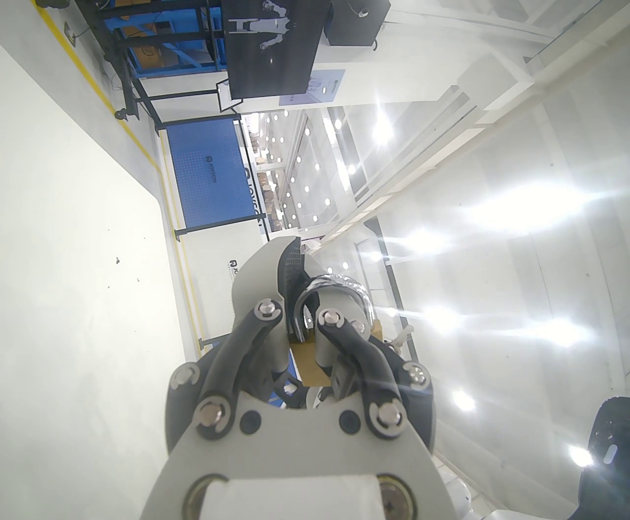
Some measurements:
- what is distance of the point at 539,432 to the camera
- 4.09 metres
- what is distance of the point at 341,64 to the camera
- 2.97 metres
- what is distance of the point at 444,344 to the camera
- 5.49 metres
